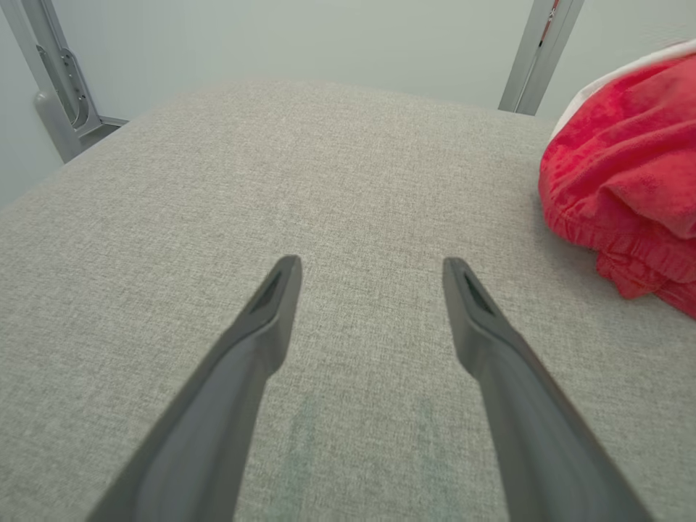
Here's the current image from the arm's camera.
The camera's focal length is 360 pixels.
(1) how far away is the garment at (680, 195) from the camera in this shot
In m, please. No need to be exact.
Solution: roughly 0.13 metres
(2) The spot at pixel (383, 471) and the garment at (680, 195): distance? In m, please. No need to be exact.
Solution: roughly 0.16 metres
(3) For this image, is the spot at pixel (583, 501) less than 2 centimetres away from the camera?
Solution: no
